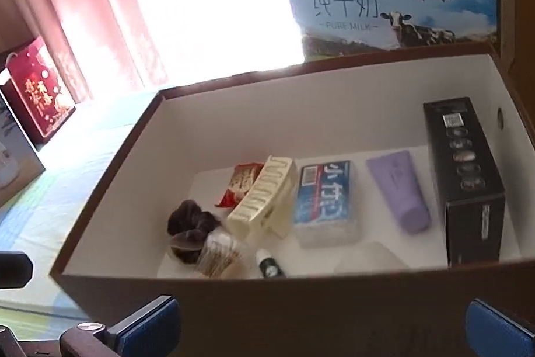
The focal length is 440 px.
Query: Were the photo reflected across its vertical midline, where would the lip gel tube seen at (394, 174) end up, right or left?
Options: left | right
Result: left
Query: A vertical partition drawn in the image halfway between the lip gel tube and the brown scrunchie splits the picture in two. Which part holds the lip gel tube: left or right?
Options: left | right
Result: right
